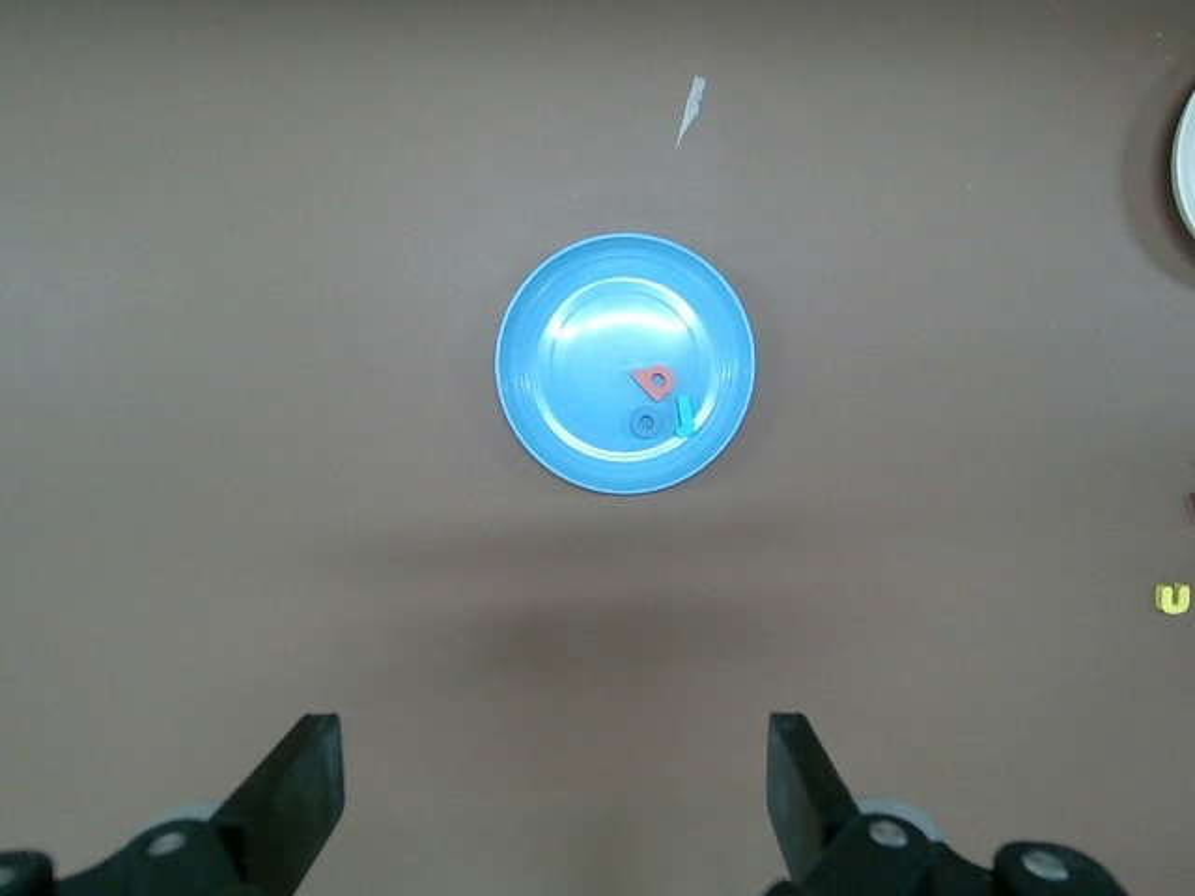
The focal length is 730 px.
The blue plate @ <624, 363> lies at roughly 570 millimeters from the camera.
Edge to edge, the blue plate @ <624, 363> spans 198 millimeters.
